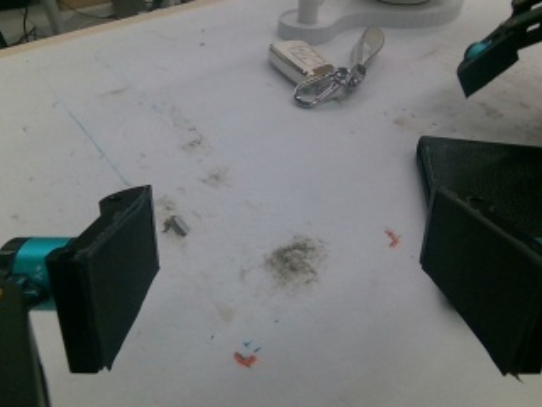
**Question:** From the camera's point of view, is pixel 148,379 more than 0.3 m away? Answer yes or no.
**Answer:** No

